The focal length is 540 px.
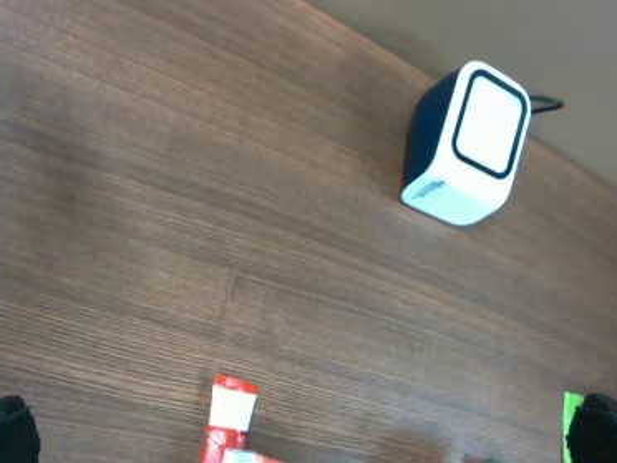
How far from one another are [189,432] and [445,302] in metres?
0.254

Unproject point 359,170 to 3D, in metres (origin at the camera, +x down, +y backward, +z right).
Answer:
(-0.055, -0.482, 0.045)

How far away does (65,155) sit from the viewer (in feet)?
1.170

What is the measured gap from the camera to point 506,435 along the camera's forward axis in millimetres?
477

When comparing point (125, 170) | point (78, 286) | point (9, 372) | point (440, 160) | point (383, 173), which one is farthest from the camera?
point (383, 173)

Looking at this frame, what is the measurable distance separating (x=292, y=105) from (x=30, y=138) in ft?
0.687

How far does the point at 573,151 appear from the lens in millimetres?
649

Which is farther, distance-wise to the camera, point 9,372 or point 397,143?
point 397,143

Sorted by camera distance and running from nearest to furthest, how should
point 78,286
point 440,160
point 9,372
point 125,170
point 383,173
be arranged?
point 9,372, point 78,286, point 125,170, point 440,160, point 383,173

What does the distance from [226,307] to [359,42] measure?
0.301 meters

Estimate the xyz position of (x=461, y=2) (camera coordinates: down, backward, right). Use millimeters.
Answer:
(-209, -491, 140)

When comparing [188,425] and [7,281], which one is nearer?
[7,281]

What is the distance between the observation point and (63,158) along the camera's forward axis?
355 millimetres

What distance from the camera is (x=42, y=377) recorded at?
12.29 inches

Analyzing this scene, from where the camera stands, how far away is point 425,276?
1.589 ft

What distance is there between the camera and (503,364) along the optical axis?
19.73 inches

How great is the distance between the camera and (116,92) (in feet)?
1.274

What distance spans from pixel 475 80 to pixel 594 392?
34.6 centimetres

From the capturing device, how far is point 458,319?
490mm

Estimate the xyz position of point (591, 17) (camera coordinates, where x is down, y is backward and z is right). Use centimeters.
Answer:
(-19.3, -48.3, 25.5)

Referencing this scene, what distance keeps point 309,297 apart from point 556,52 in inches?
13.64

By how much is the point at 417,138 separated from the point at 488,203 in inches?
3.54

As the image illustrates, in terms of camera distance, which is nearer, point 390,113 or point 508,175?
point 508,175
